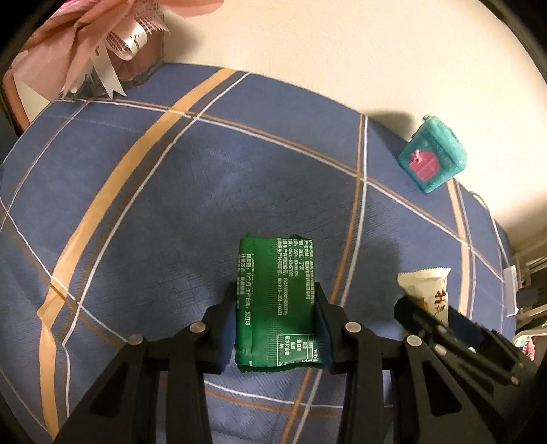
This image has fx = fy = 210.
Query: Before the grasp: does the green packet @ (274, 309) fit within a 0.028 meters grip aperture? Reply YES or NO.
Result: NO
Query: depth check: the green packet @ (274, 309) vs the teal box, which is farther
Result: the teal box
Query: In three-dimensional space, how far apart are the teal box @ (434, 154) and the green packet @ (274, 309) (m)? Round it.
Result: 0.26 meters
